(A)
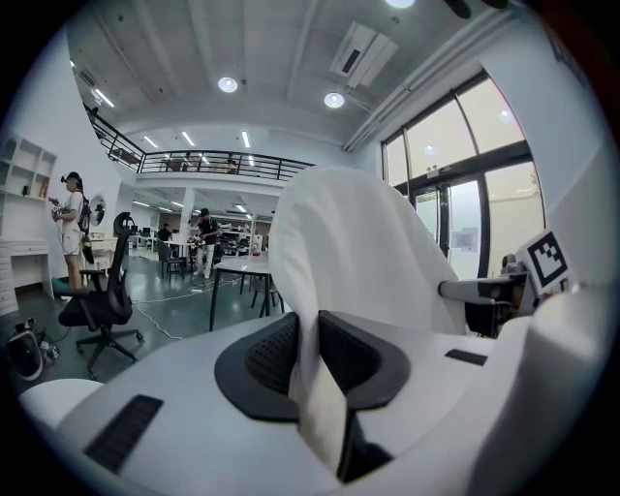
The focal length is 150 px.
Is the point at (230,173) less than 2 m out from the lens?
nope
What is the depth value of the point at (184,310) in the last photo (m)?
The point at (184,310) in the last photo sits about 1.36 m away.
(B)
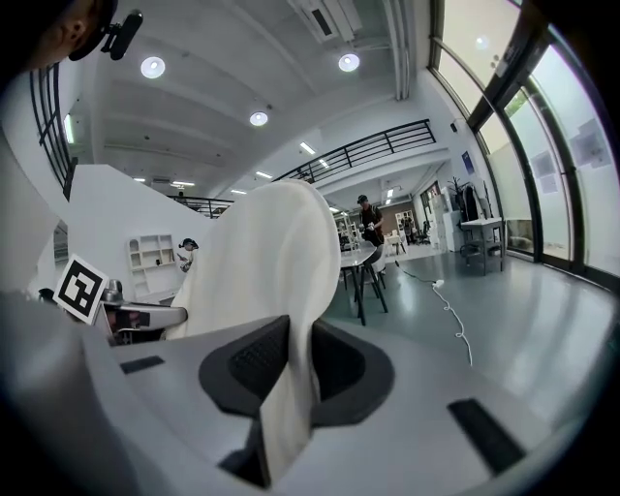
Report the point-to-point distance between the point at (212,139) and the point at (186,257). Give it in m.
3.86 m or so.
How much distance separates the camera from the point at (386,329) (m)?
Somewhere near 1.14 m.
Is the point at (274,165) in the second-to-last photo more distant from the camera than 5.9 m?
nope
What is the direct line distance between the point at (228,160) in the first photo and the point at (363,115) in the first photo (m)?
It's about 4.34 m.
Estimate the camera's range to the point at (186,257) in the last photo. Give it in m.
Around 2.57 m.
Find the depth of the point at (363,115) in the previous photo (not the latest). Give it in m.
Somewhere near 3.46 m.
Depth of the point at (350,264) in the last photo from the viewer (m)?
Maybe 1.25 m.
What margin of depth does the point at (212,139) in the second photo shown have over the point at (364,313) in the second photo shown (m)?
Roughly 2.39 m farther from the camera.
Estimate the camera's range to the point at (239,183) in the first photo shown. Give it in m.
Depth: 3.52 m.
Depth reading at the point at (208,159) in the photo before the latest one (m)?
3.57 m from the camera.
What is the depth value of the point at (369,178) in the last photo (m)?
3.29 m.
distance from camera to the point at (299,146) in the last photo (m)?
Its depth is about 5.10 m.
